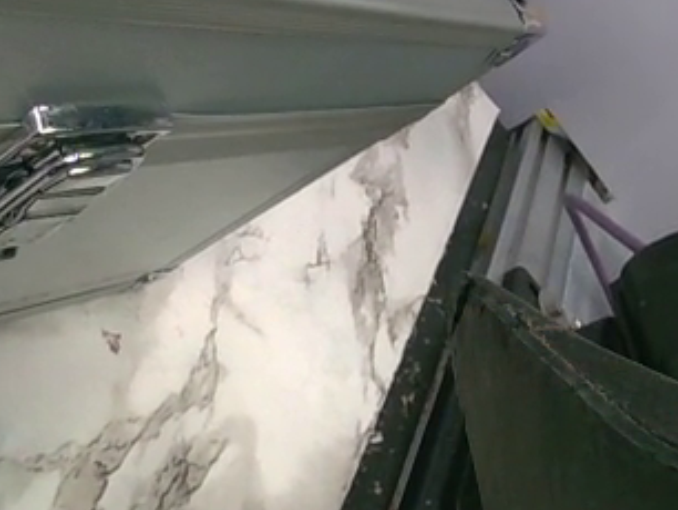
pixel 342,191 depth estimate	0.428 metres
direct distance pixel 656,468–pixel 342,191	0.354 metres
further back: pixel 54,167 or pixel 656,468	pixel 54,167
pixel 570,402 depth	0.098 metres
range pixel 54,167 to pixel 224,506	0.188 metres
